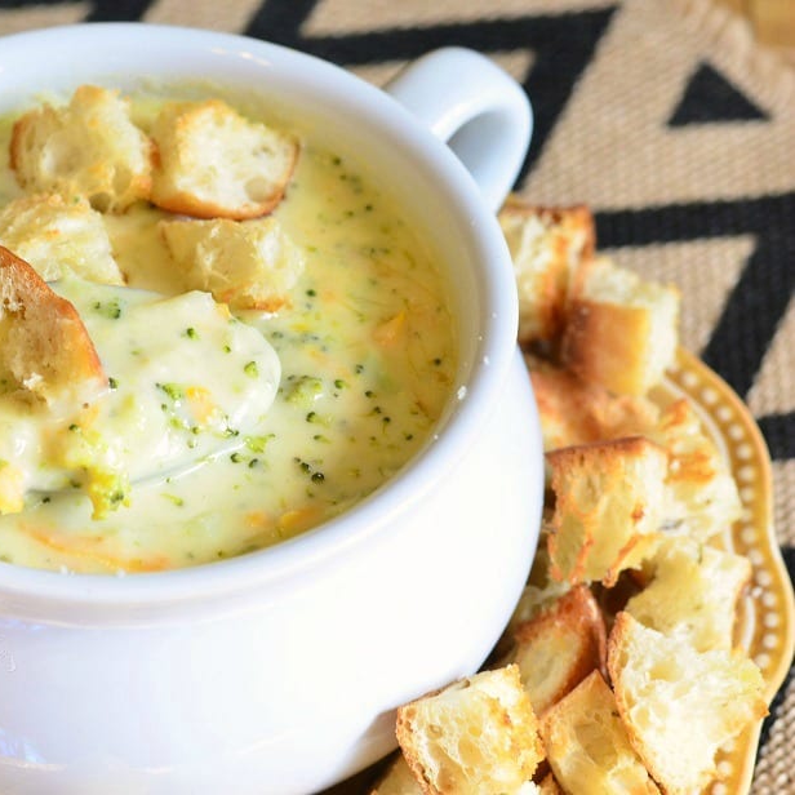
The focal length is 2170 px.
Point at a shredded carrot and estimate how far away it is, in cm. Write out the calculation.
Location: (96, 554)
Edges: (26, 531), (168, 567)
Size in the image = sqrt((168 - 26)^2 + (567 - 531)^2) = 146 px
Actual size ≈ 2.0 cm
Depth = focal length * actual size / size in the image = 2170 * 2.0 / 146 = 29.7 cm
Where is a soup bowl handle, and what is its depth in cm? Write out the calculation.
Location: (471, 114)
Edges: (423, 57), (519, 173)
Size in the image = sqrt((519 - 423)^2 + (173 - 57)^2) = 151 px
Actual size ≈ 2.6 cm
Depth = focal length * actual size / size in the image = 2170 * 2.6 / 151 = 37.4 cm
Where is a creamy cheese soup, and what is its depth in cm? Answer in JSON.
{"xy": [232, 491], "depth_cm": 31.0}
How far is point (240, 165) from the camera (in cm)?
35.4
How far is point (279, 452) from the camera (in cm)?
31.5
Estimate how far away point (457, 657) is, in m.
0.323
